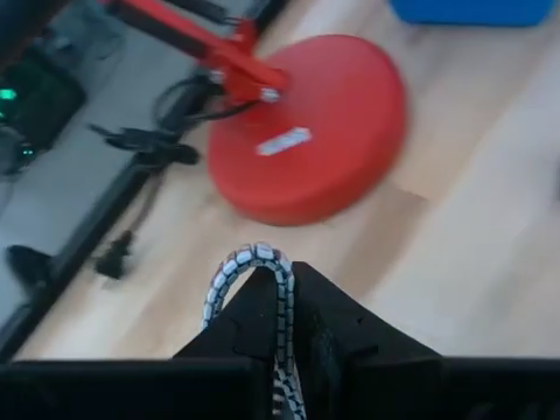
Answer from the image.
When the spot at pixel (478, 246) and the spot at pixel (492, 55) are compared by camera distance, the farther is the spot at pixel (492, 55).
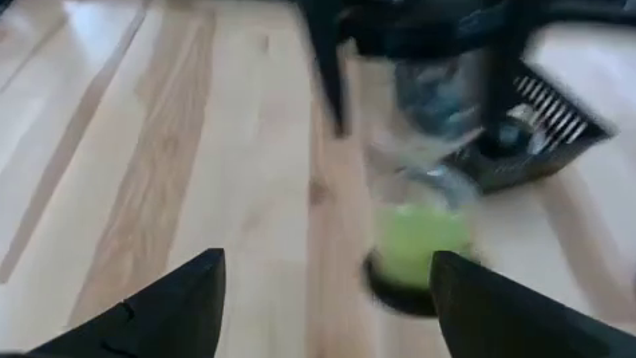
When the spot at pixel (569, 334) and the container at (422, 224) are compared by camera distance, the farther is the container at (422, 224).
